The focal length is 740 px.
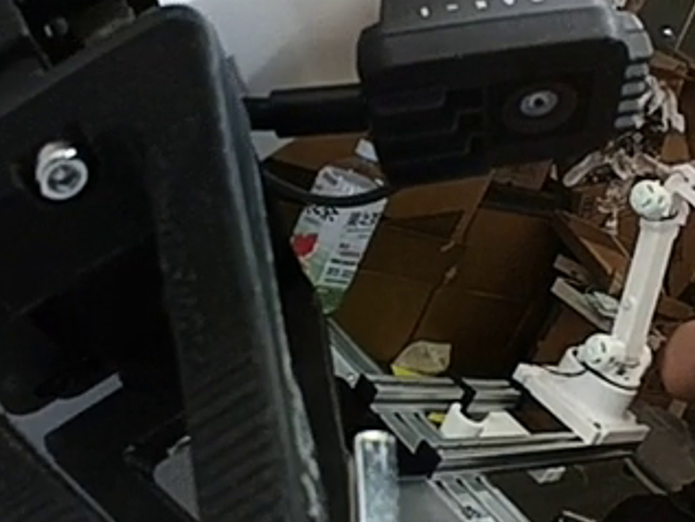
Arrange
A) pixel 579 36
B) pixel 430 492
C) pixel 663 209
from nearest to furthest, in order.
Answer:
pixel 579 36 → pixel 430 492 → pixel 663 209

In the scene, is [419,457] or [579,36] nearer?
[579,36]

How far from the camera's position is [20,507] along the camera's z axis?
0.067 meters

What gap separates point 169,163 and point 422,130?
6.6 cm

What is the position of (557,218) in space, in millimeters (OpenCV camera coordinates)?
(899, -187, 3085)

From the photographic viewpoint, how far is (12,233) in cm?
8.0

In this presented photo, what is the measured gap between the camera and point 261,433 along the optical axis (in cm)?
6.8

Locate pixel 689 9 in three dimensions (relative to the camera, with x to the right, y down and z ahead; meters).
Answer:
(1.809, -1.347, 3.509)

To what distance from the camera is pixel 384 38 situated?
12.3 centimetres

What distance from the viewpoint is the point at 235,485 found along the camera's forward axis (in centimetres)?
6.6

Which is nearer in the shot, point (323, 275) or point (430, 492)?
point (430, 492)

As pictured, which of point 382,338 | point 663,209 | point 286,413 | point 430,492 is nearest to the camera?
point 286,413

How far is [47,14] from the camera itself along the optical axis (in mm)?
93

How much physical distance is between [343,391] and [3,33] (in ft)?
2.233

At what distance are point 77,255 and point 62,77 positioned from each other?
0.85 inches

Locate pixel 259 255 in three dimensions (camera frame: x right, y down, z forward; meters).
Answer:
(-0.009, -0.001, 0.077)

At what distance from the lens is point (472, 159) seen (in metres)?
0.139

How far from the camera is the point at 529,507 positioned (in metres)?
0.704

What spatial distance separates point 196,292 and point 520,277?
124.01 inches

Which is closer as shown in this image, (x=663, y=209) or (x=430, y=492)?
(x=430, y=492)

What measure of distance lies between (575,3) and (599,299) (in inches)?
111.64

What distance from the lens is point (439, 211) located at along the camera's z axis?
2.745 meters
